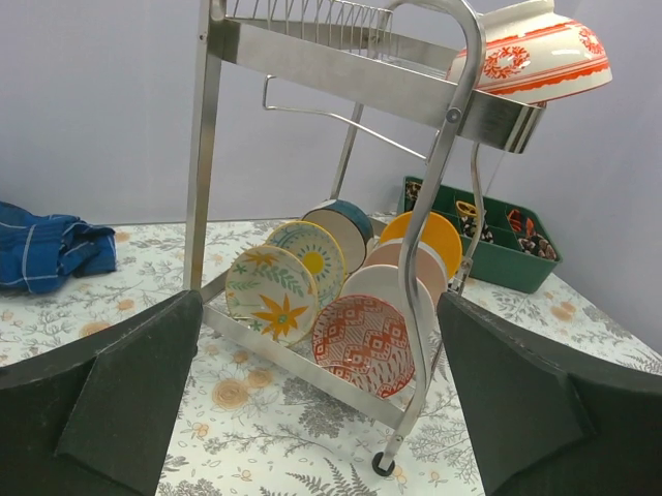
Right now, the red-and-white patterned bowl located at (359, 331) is 344 millimeters from the gripper tips.
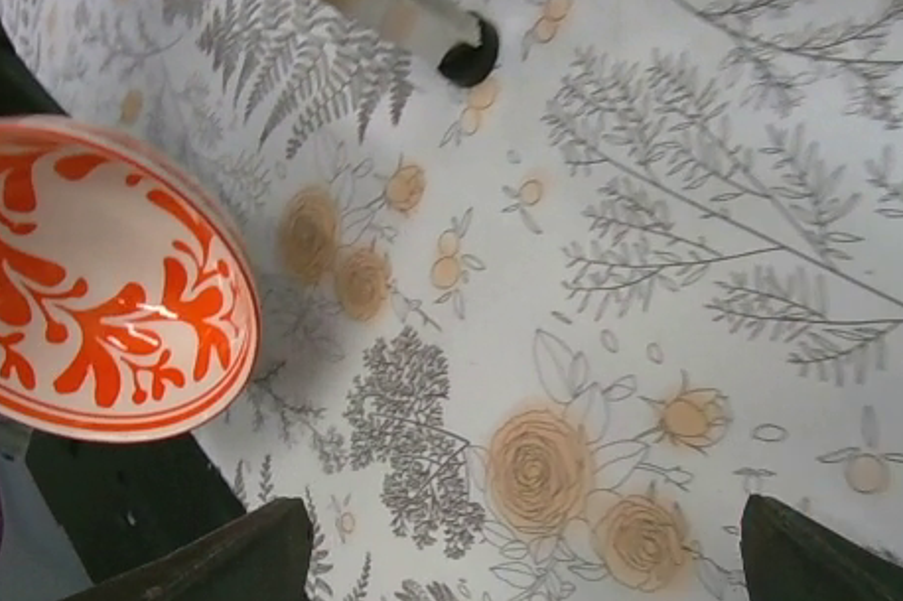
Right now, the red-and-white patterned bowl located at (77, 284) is 208 millimeters from the gripper tips.
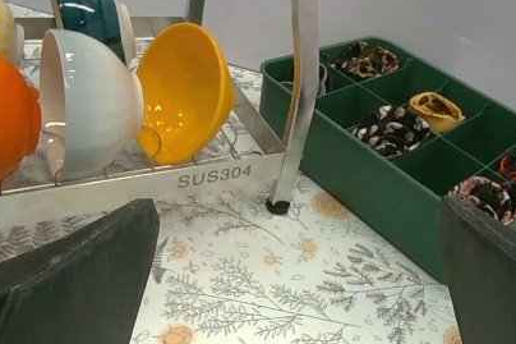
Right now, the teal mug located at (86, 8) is 383 millimeters from the gripper tips.
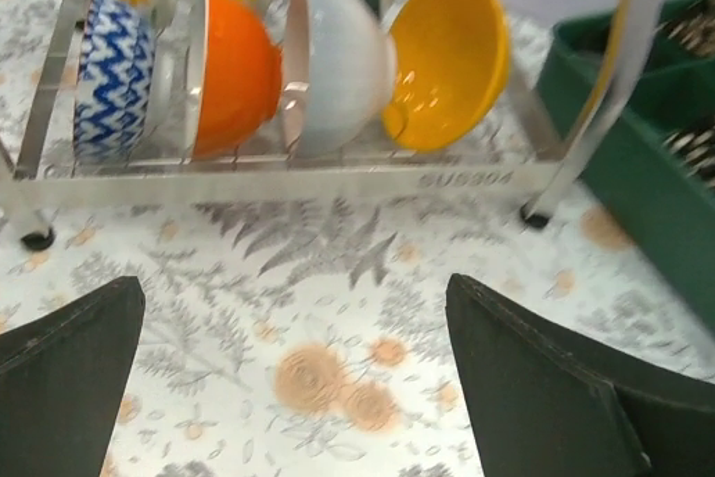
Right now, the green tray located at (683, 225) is 340 millimeters from the gripper tips.
